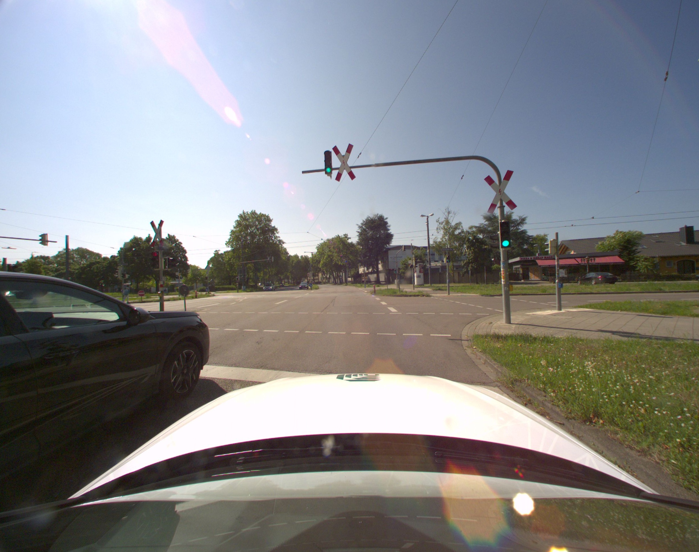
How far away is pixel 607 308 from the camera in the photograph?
35.1ft

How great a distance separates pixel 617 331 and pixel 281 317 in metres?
10.3

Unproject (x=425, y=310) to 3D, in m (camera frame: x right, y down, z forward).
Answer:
(3.18, 1.59, 11.71)

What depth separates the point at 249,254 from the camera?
54.3m

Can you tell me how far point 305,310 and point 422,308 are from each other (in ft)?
18.7

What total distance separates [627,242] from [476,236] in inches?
756

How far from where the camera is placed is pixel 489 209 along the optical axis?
330 inches

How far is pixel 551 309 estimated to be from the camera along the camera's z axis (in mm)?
11157

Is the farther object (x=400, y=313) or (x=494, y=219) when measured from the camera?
(x=494, y=219)

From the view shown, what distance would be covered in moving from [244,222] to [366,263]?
2953cm

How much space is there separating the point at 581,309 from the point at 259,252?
53.5m

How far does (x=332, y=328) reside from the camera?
8.08m

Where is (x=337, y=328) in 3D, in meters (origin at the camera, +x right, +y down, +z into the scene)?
(-0.52, 1.63, 8.04)

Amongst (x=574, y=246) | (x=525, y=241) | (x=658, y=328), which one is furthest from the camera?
(x=525, y=241)

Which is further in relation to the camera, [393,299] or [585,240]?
[585,240]

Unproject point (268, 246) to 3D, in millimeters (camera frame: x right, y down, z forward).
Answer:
(-20458, -6511, 62382)

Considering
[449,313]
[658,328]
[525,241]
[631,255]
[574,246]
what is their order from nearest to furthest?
[658,328] < [449,313] < [631,255] < [574,246] < [525,241]

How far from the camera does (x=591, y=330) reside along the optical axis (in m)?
6.85

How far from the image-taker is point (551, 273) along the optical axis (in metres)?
44.9

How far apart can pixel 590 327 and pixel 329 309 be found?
381 inches

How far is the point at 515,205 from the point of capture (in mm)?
8011

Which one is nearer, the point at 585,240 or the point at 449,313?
the point at 449,313

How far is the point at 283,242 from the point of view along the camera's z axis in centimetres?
6385
